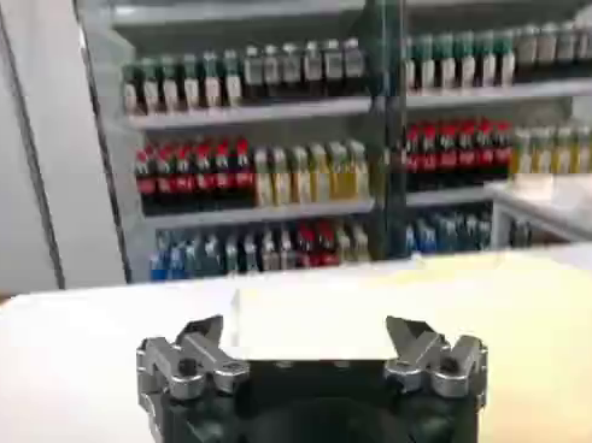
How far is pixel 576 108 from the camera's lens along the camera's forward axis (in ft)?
5.970

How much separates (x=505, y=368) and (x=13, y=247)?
2405mm

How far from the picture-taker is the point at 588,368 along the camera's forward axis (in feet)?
1.455

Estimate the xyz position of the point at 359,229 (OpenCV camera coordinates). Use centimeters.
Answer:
(25.8, 3.2, 163.2)

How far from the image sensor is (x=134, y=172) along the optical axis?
4.744 feet

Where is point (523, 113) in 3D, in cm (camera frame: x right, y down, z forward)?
(101.1, -47.9, 180.1)

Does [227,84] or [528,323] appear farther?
[227,84]

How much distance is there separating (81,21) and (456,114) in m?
1.457

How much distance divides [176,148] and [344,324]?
3.970 feet

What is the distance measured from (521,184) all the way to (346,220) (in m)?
0.679

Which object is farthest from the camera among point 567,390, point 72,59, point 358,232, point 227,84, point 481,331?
point 72,59

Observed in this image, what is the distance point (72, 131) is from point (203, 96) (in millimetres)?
962

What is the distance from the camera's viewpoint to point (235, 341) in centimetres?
53.4

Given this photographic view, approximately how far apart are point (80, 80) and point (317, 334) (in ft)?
6.377

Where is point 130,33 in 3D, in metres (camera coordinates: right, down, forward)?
(-0.620, -0.707, 1.471)

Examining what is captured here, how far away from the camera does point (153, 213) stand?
1470 mm

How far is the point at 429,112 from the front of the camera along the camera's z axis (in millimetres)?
1696

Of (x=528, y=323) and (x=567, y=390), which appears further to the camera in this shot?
(x=528, y=323)

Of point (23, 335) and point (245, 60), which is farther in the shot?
point (245, 60)

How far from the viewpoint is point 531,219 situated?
1.149 meters

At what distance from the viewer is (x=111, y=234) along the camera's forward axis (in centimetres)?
211.0

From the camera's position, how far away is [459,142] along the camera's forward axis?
4.944ft

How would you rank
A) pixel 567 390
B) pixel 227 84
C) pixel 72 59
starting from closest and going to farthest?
pixel 567 390, pixel 227 84, pixel 72 59
